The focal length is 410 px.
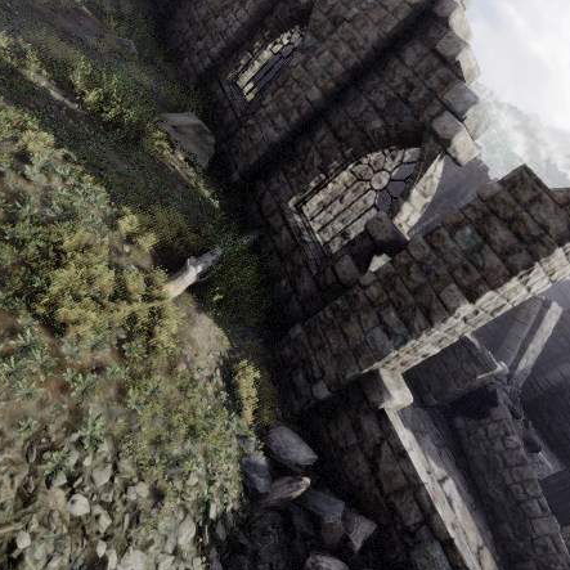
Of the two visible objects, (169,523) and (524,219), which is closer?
(169,523)

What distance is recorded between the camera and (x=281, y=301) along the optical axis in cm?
846

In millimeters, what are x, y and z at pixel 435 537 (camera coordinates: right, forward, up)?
(2026, 5950, -3354)

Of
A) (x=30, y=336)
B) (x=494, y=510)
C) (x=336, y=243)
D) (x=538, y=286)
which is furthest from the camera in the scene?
(x=336, y=243)

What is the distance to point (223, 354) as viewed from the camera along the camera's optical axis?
22.0 ft

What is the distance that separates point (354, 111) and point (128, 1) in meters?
10.4

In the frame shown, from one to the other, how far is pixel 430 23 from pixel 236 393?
773cm

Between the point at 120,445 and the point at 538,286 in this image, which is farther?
the point at 538,286

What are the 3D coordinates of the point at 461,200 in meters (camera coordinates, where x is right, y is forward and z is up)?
(9.13, 21.10, 4.49)

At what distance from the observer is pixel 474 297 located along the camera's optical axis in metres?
5.93

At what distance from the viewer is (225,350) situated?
6795 millimetres

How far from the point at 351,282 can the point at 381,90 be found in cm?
399

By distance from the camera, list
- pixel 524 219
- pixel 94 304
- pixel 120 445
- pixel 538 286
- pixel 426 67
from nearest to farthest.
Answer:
pixel 120 445 → pixel 94 304 → pixel 524 219 → pixel 538 286 → pixel 426 67

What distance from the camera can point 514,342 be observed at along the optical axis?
1806 cm

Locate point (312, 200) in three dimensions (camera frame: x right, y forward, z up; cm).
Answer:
(60, 895, 191)

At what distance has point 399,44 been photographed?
797 centimetres

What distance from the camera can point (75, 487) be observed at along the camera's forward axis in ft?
13.2

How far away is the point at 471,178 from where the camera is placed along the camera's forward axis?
68.9 feet

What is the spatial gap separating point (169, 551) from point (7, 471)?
73.4 inches

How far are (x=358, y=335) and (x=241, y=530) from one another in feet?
10.5

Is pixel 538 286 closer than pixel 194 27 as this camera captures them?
Yes

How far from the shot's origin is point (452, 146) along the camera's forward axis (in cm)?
694

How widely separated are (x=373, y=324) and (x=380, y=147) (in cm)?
371
